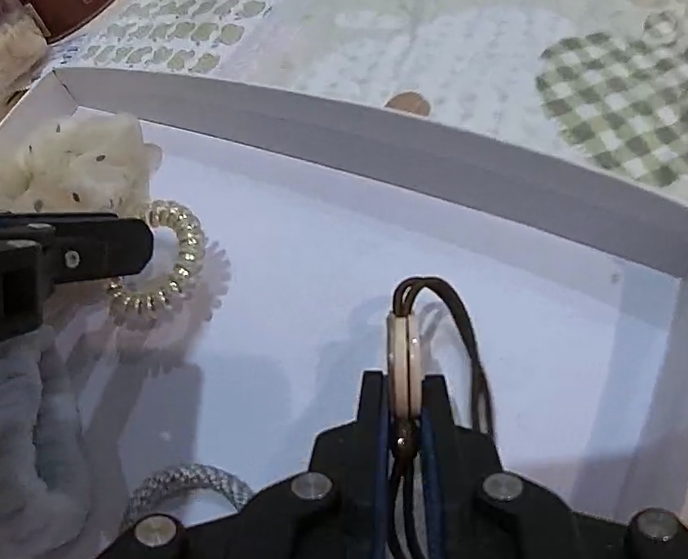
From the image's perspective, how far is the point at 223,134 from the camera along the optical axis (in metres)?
0.21

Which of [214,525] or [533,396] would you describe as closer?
[214,525]

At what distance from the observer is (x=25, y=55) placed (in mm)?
301

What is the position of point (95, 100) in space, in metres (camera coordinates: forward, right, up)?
(0.252, -0.147, 0.101)

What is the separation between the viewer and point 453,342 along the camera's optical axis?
0.475 feet

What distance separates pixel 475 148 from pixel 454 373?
6.8 centimetres

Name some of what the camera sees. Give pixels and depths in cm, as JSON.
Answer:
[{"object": "shallow white cardboard tray", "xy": [417, 145], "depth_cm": 15.6}]

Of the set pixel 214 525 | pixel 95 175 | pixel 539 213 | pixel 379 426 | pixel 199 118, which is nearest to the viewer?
pixel 214 525

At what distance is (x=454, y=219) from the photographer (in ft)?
0.54

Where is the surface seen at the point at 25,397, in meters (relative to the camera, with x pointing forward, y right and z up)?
(0.130, -0.100, -0.037)

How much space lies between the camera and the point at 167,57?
27.1 cm

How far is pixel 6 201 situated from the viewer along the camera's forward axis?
0.19 metres

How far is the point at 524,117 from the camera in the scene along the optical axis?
182 mm

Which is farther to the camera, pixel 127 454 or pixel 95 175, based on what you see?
pixel 95 175

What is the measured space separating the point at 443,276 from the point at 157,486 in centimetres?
11.2

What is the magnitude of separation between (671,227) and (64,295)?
223 mm

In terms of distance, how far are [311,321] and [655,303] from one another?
4.32 inches

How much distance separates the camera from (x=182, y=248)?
0.569 ft
